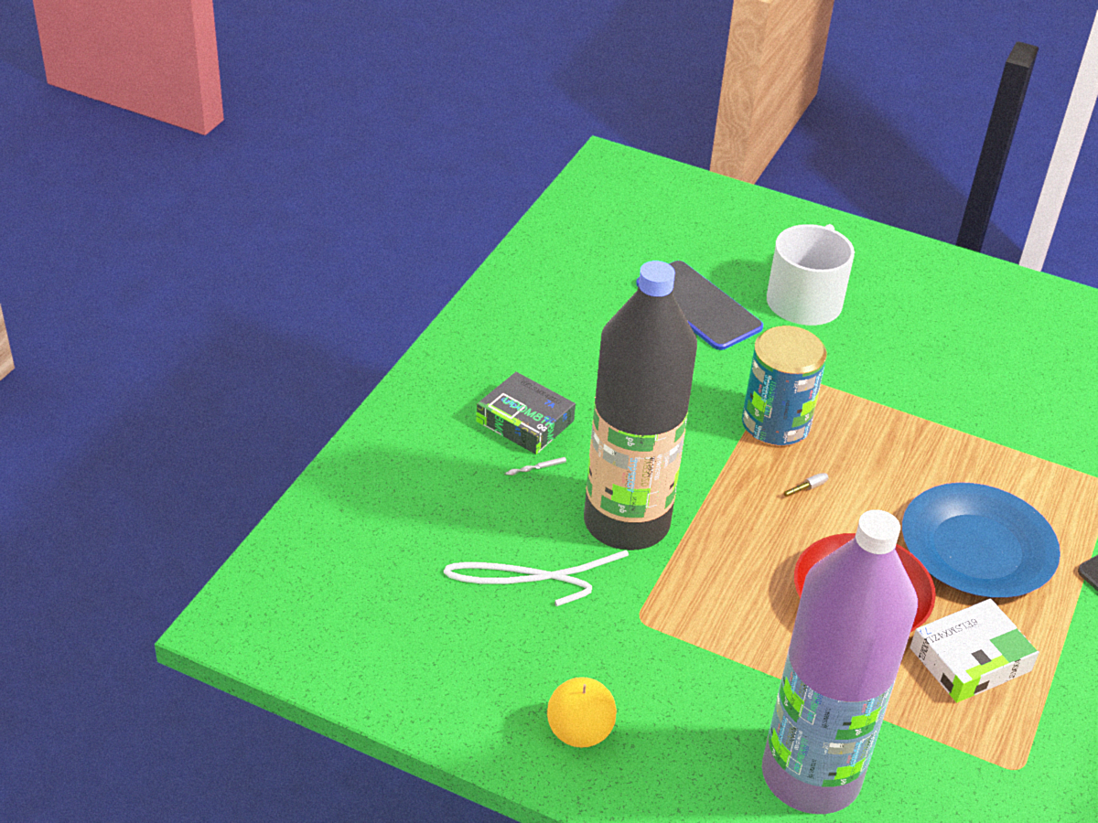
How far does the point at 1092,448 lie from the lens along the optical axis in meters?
1.749

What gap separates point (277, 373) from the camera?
2692 millimetres

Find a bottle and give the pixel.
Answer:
(840,670)

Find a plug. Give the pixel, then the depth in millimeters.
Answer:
(808, 484), 1673 millimeters

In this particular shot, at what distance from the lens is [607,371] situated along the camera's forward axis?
1474mm

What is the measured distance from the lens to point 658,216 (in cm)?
202.2

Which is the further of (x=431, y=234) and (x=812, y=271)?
(x=431, y=234)

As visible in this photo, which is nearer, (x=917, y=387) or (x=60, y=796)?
(x=917, y=387)

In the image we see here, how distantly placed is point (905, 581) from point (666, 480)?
35.6cm

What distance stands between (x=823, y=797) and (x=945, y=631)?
0.227 metres

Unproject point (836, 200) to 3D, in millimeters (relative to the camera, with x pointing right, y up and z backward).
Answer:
(555, 407, -3147)

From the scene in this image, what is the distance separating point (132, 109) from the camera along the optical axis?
10.625 feet

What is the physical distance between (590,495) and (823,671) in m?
0.382

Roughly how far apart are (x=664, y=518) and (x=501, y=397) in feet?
0.778

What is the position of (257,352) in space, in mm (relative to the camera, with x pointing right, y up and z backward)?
(-487, 99, -2729)

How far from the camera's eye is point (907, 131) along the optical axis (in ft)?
10.975

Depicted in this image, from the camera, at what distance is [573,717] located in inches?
54.84

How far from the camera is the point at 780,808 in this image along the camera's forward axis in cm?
139.1

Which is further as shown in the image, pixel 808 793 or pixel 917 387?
pixel 917 387
